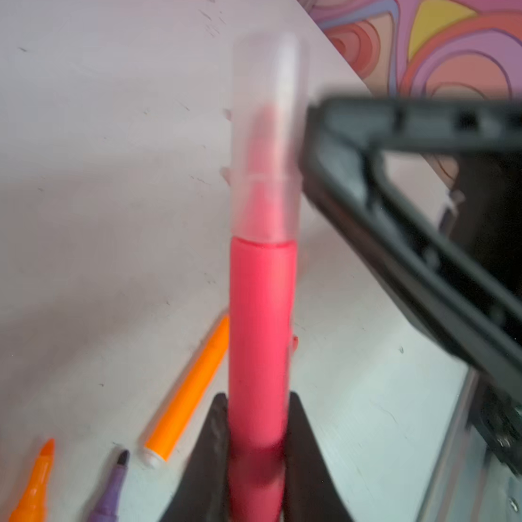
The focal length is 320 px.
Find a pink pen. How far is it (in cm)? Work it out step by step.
Position in the image: (259, 389)
Opposite edges: (230, 276), (294, 279)
Span in the image = sqrt((294 - 230)^2 + (279 - 276)^2) = 64 px
Real span ≈ 1.3 cm
Distance = focal length * real span / span in the image = 320 * 1.3 / 64 = 6.5 cm
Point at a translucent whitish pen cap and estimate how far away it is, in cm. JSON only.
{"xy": [259, 208], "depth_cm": 6.2}
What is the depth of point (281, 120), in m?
0.06
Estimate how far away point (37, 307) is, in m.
0.19
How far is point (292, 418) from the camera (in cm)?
7.2
